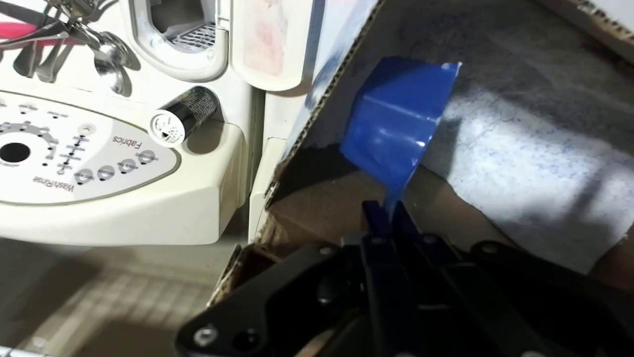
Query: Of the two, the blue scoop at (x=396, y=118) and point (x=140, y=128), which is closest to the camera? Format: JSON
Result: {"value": "blue scoop at (x=396, y=118)"}
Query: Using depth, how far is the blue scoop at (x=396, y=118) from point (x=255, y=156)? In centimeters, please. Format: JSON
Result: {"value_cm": 39.9}
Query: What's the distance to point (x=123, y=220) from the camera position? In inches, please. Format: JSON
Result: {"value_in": 16.3}
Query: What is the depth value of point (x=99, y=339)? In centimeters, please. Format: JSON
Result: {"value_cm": 62.3}
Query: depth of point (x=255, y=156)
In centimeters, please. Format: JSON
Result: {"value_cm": 53.6}
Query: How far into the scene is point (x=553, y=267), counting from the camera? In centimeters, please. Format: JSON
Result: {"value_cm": 11.1}
